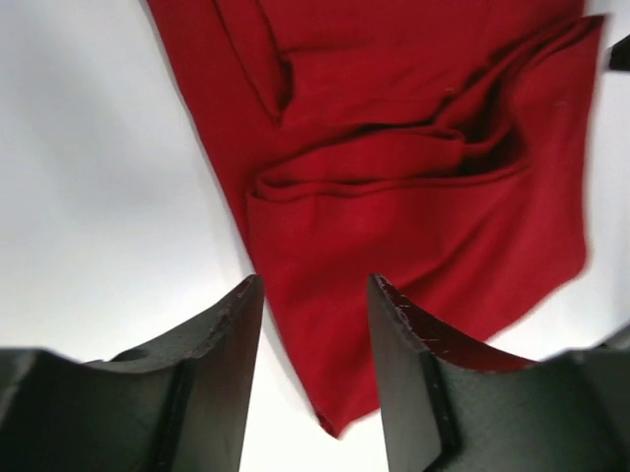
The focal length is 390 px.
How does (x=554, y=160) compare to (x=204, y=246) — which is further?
(x=554, y=160)

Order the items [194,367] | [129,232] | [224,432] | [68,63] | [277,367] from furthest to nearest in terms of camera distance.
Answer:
[277,367] > [129,232] > [68,63] > [224,432] > [194,367]

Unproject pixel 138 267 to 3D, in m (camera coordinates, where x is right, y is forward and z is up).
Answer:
(-0.087, 0.186, -0.017)

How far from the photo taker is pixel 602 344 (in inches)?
15.64

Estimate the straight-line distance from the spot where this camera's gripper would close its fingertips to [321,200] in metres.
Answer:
0.06

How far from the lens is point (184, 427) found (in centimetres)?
6.2

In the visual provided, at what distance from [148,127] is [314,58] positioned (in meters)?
0.08

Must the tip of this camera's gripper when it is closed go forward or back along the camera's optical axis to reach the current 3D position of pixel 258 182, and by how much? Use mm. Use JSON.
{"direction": "forward", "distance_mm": 35}

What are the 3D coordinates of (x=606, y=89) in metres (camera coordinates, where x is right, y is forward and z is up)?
(0.215, 0.277, 0.105)

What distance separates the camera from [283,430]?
0.26 meters

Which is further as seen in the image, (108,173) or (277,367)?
(277,367)

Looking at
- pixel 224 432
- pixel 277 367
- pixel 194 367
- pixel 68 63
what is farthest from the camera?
pixel 277 367

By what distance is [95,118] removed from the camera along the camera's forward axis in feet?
0.52

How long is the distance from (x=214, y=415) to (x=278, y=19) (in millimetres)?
154

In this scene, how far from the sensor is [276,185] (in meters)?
0.19

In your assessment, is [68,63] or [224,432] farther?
[68,63]

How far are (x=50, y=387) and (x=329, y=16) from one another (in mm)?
175

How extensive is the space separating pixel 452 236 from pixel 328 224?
0.269ft

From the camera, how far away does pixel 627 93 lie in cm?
28.8

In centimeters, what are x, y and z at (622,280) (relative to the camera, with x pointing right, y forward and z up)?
(30.5, 37.1, -4.8)

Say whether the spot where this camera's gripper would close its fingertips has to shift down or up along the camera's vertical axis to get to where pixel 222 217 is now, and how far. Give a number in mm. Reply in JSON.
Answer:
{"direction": "up", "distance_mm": 26}

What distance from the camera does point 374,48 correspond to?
179 mm

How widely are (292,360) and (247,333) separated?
0.12m

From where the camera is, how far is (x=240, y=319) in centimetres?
10.4

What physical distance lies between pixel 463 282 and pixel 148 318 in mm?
194

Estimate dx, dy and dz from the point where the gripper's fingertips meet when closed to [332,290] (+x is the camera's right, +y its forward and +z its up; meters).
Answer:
(0.012, 0.074, -0.016)

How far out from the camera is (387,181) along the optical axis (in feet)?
0.69
